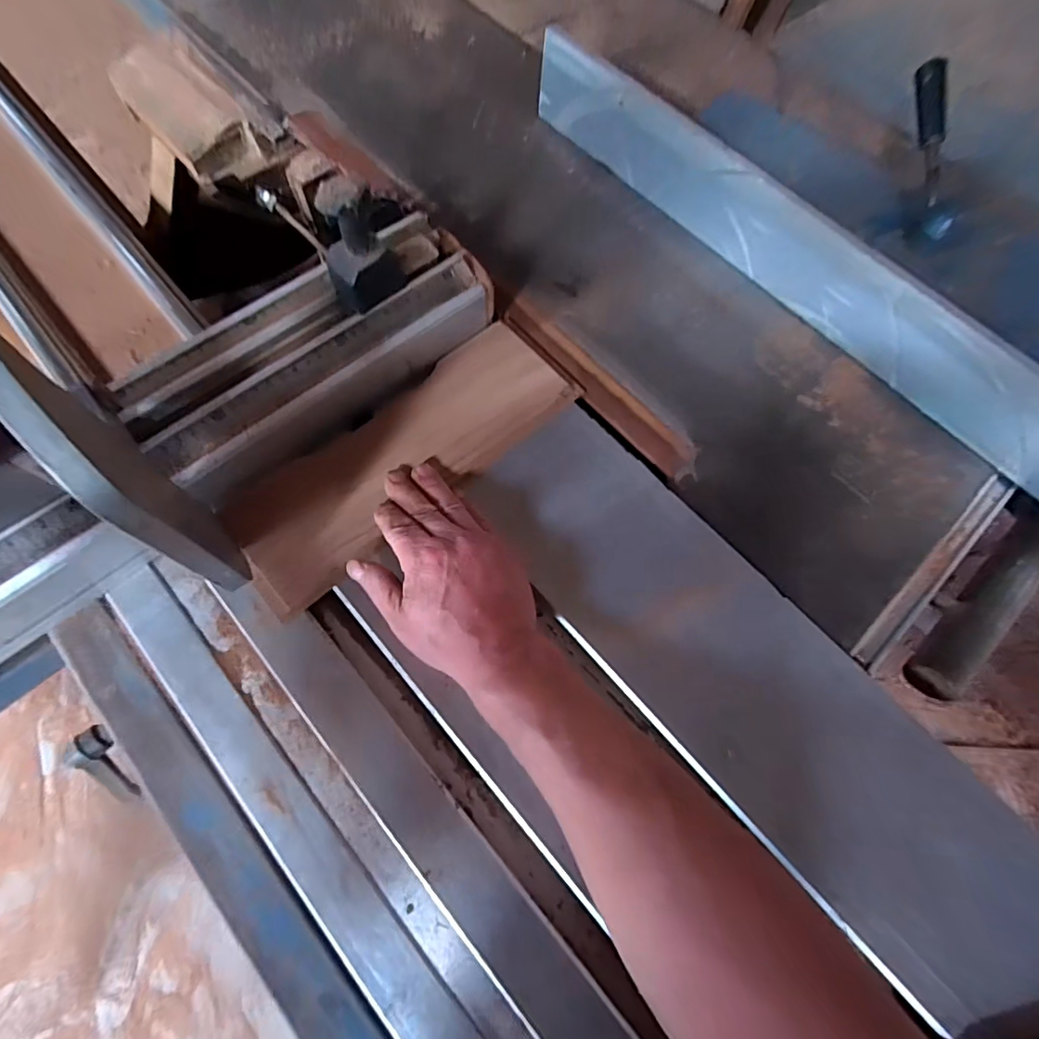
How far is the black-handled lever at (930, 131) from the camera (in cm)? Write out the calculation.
Edges: (930, 58), (930, 206)
Actual size ≈ 12.7 cm
Size in pixels = 206 − 58 = 148 px
Focal length ≈ 520 px
Distance from the camera = focal length × actual size ÷ size in pixels = 520 × 12.7 ÷ 148 = 44.6 cm
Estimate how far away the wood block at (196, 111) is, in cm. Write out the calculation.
Edges: (127, 52), (255, 174)
Actual size ≈ 20.6 cm
Size in pixels = √((255 − 127)² + (174 − 52)²) = 177 px
Distance from the camera = focal length × actual size ÷ size in pixels = 520 × 20.6 ÷ 177 = 60.5 cm
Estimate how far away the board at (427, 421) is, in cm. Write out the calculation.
Edges: (250, 568), (533, 350)
Actual size ≈ 28.5 cm
Size in pixels = √((533 − 250)² + (568 − 350)²) = 357 px
Distance from the camera = focal length × actual size ÷ size in pixels = 520 × 28.5 ÷ 357 = 41.5 cm
